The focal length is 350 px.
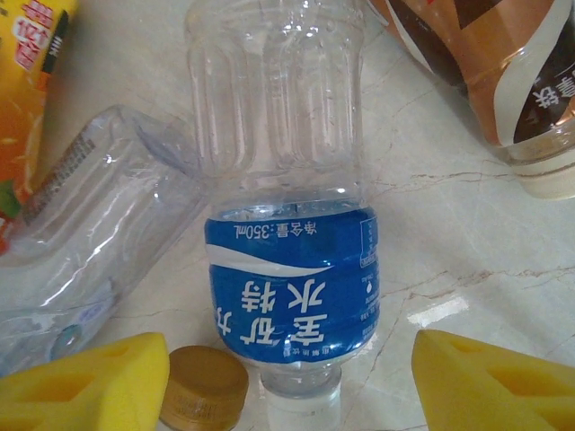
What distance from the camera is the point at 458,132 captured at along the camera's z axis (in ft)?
0.502

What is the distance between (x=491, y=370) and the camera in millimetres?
69

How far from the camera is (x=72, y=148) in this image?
0.419 ft

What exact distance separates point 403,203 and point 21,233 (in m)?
0.158

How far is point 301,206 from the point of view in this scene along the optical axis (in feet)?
0.365

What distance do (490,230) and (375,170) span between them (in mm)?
57

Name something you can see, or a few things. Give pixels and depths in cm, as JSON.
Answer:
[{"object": "blue-label bottle", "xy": [287, 269], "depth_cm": 10.6}]

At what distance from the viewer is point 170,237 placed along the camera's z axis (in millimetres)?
150

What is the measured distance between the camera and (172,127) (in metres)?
0.170

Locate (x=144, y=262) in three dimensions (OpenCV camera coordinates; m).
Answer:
(-0.059, 0.019, 0.150)

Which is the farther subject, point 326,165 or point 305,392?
point 326,165

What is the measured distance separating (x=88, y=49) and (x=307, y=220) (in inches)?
5.80

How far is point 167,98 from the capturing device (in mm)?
169

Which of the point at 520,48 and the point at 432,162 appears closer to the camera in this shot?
the point at 520,48

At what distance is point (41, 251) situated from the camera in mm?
136

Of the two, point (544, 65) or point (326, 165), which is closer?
point (544, 65)

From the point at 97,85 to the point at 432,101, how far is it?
0.522 feet

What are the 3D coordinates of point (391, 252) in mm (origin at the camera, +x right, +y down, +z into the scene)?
(50, 17, 164)
